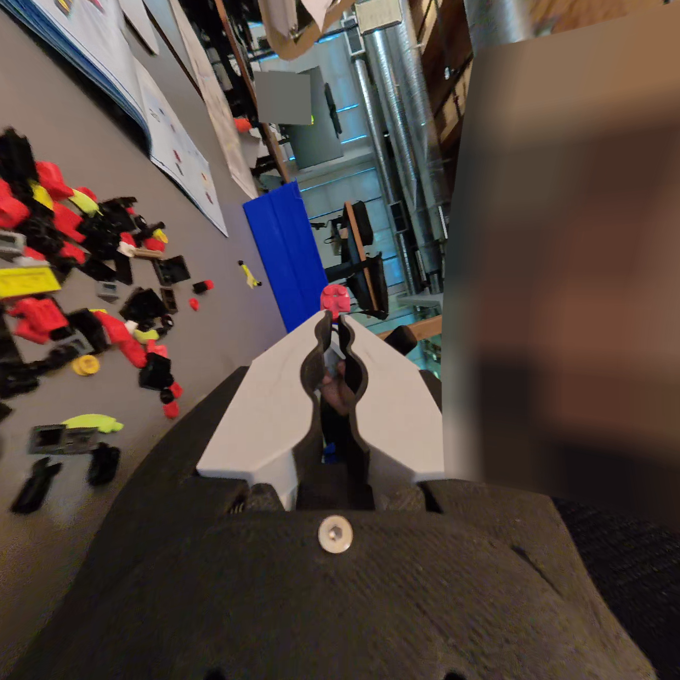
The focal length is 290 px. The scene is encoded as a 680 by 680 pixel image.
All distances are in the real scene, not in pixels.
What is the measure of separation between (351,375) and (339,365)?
12.09 inches

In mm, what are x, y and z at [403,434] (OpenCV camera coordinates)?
(16, 24, 72)

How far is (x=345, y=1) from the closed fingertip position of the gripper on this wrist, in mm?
415

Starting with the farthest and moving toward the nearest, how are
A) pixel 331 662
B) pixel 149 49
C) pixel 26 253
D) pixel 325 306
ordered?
pixel 149 49 → pixel 325 306 → pixel 26 253 → pixel 331 662

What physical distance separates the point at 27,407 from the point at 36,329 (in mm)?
25

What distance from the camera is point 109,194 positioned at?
0.157m

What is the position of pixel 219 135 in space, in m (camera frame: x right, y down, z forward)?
(-0.198, -0.336, 0.469)

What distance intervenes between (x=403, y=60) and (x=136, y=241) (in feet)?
19.293

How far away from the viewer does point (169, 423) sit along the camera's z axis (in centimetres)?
14.9

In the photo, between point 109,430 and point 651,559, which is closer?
point 109,430

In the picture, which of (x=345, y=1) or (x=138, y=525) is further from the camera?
(x=345, y=1)

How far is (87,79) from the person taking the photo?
0.554ft

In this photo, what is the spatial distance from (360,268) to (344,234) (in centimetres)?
35.0

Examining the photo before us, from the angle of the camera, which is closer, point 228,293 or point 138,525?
point 138,525

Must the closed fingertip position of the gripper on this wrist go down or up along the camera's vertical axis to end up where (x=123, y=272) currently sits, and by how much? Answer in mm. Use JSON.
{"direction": "up", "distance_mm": 20}

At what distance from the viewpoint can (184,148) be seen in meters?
0.290

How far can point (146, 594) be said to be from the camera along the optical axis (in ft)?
0.142

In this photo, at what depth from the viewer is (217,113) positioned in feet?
1.663

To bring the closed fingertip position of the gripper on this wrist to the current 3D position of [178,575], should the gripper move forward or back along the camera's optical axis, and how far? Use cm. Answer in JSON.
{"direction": "back", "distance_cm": 10.7}

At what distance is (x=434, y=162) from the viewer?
14.530 feet

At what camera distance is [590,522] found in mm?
184

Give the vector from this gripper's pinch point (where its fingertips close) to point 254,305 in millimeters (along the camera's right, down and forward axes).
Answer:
(-113, -31, 226)

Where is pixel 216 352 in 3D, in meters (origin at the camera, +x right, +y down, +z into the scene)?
(-0.099, 0.010, 0.228)

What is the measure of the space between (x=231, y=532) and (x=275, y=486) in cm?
1.6

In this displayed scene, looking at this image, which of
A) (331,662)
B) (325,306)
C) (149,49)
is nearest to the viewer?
(331,662)

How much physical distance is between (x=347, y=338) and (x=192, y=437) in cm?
6.8

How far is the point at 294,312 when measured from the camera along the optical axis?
538 mm
